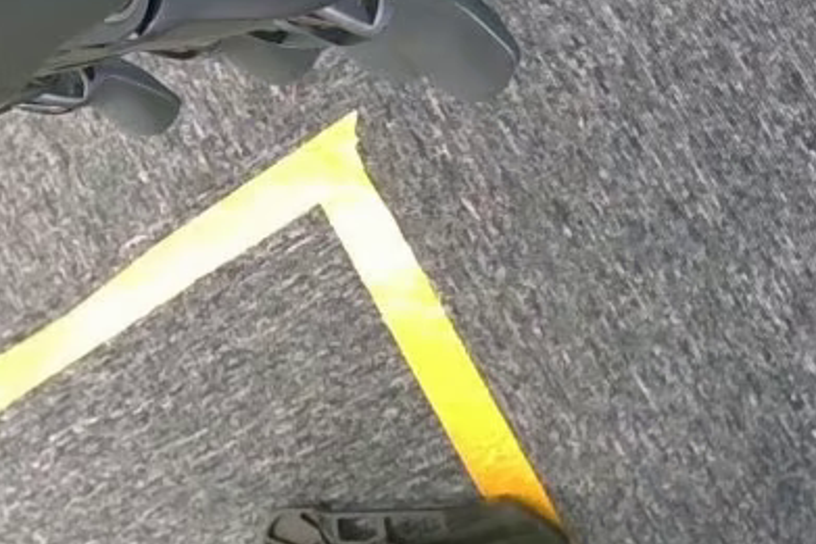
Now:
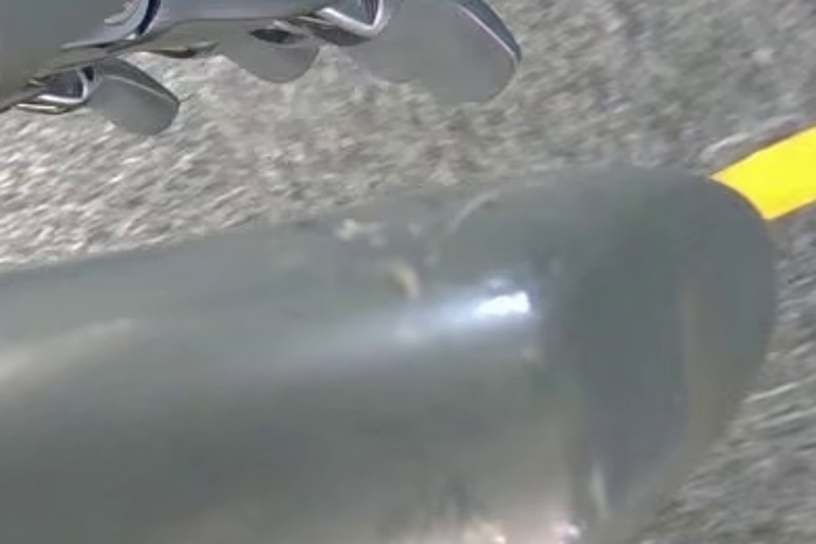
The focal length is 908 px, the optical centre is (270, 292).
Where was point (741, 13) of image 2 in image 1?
[783, 308]
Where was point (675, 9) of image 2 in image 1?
[714, 303]
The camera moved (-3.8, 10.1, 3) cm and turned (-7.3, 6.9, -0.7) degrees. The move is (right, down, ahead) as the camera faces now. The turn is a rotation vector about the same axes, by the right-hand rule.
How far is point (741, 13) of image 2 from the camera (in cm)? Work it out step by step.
In image 1: (783, 308)
Lens distortion: small
With the camera's turn undone = (783, 308) rotated by (7.3, -6.9, 0.7) degrees = (650, 200)
Disparity in y = 200 - 13 = 187 px
Pixels from centre = 200 - 292 = -92 px
Depth = (focal length * move down - pixels from centre * move ahead) / disparity = (908 * 10.1 - (-92) * 3) / 187 = (9170.8 - (-276)) / 187 = 9446.8 / 187 = 50.5 cm
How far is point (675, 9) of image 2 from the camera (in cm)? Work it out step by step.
In image 1: (714, 303)
Lens distortion: small
With the camera's turn undone = (714, 303) rotated by (7.3, -6.9, 0.7) degrees = (588, 194)
Disparity in y = 194 - 9 = 185 px
Pixels from centre = 194 - 292 = -98 px
Depth = (focal length * move down - pixels from centre * move ahead) / disparity = (908 * 10.1 - (-98) * 3) / 185 = (9170.8 - (-294)) / 185 = 9464.8 / 185 = 51.2 cm
